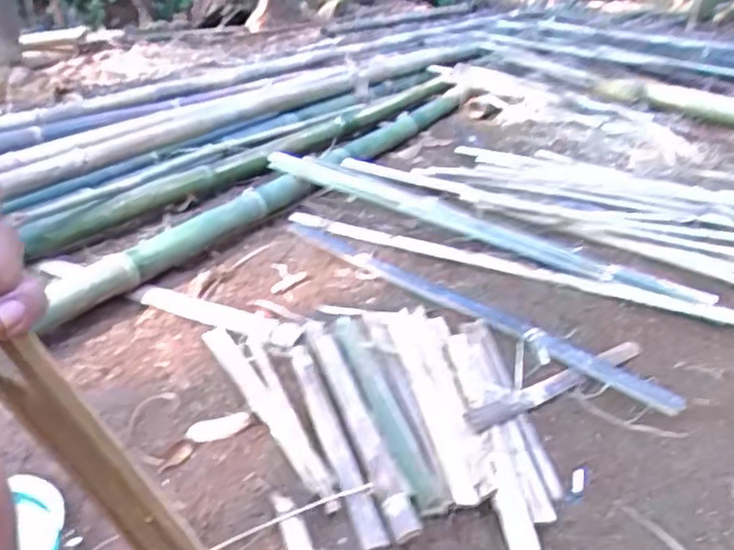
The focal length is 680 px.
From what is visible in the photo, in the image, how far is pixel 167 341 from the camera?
3.724 ft

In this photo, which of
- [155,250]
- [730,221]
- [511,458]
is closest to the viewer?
[511,458]

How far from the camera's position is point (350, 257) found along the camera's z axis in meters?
1.390

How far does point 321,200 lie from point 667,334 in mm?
846

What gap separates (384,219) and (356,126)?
0.651 meters

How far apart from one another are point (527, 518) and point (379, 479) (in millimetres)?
183

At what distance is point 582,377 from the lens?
3.403 feet

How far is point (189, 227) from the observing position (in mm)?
1356

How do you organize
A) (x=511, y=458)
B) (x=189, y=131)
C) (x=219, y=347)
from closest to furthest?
1. (x=511, y=458)
2. (x=219, y=347)
3. (x=189, y=131)

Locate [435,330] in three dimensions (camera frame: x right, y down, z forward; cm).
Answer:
(11.3, 9.2, 112.8)

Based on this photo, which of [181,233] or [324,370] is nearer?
[324,370]

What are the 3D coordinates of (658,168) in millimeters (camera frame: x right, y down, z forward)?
(840, -307, 1973)

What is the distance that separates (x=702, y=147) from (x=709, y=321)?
42.86 inches

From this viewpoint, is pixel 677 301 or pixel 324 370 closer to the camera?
pixel 324 370

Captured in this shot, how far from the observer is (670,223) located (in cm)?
152.4

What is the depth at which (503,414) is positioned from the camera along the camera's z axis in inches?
37.06

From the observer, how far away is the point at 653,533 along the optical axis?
80.0cm

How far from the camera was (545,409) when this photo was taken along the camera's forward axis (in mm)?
976

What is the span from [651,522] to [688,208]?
1043mm

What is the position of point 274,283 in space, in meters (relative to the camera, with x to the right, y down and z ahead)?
(-0.176, 0.017, 1.304)

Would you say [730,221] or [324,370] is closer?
[324,370]

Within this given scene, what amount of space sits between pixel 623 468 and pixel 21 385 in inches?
31.87

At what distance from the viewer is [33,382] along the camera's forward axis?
0.241m
